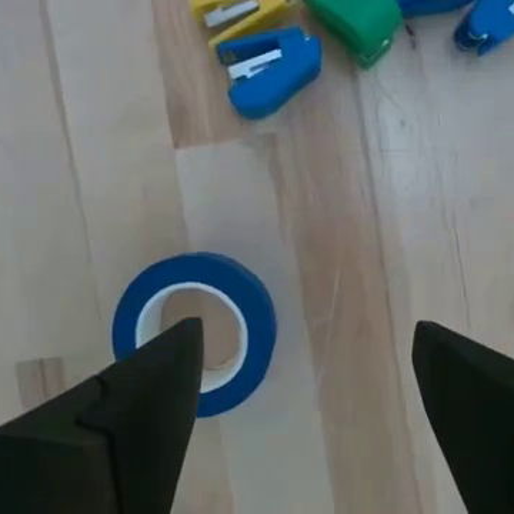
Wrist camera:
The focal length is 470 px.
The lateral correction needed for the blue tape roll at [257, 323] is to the left.
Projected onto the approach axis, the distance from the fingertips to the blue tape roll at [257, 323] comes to 2.2 in.
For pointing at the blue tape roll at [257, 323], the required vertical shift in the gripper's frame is down.
